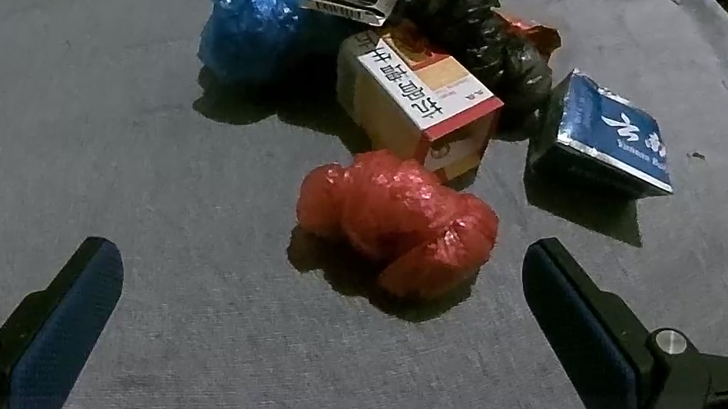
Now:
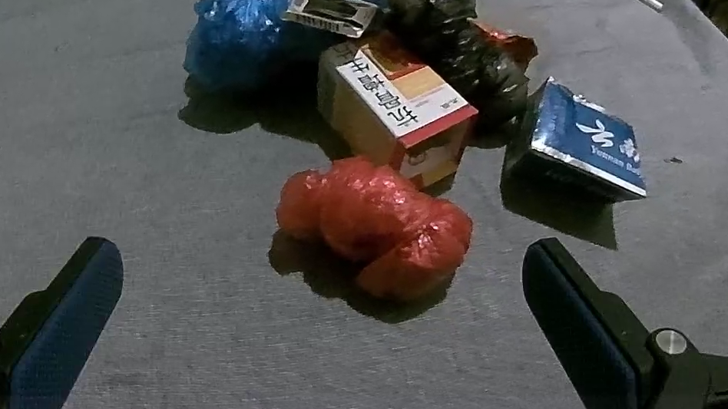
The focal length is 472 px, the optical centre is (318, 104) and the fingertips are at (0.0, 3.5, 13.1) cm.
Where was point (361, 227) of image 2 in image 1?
[384, 224]
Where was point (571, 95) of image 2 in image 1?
[597, 87]
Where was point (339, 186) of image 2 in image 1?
[362, 181]
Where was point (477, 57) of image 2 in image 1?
[501, 48]
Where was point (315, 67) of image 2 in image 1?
[334, 57]
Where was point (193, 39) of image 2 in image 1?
[208, 29]
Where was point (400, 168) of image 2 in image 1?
[424, 162]
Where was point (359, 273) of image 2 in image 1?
[382, 272]
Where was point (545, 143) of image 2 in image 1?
[571, 136]
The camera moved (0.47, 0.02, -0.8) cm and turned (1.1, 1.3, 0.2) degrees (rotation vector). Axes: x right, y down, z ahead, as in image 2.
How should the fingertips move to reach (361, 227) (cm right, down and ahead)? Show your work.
Match in image 1: (384, 224)
Lens distortion: too large to triangulate
Estimated depth ≈ 18.6 cm
Right of the camera ≈ 1.7 cm
Down from the camera ≈ 5.0 cm
Offset = (right, down, depth) - fingertips = (1.7, 5.0, 18.6) - (0.0, 3.5, 13.1) = (1.7, 1.5, 5.5) cm
Between the fingers? no
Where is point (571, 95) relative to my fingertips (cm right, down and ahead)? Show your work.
Match in image 1: (597, 87)
Lens distortion: too large to triangulate
Estimated depth ≈ 24.3 cm
Right of the camera ≈ 14.6 cm
Down from the camera ≈ -0.5 cm
Offset = (right, down, depth) - fingertips = (14.6, -0.5, 24.3) - (0.0, 3.5, 13.1) = (14.6, -4.0, 11.2) cm
Between the fingers? no
